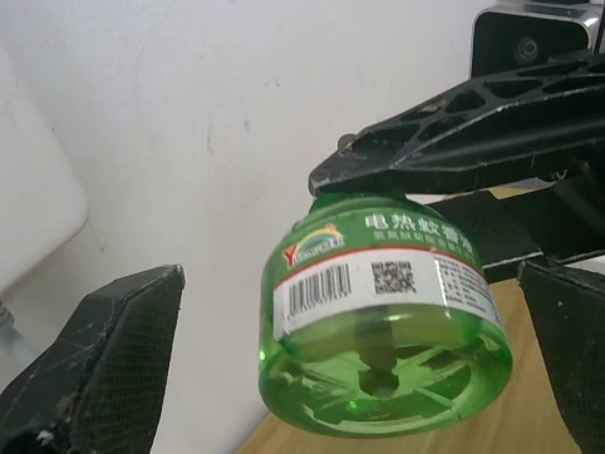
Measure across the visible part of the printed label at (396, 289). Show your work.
Real size ≈ 4.1 cm
Endpoints: (274, 296), (487, 285)
Apparent size = √((487 - 274)² + (296 - 285)²) = 213 px
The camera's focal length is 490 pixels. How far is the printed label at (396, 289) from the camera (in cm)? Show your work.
Distance = focal length · real size / apparent size = 490 · 4.1 / 213 = 9.4 cm
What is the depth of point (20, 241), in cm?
14.1
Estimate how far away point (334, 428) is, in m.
0.108
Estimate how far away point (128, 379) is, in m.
0.071
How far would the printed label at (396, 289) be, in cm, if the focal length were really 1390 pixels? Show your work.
Distance = focal length · real size / apparent size = 1390 · 4.1 / 213 = 26.8 cm
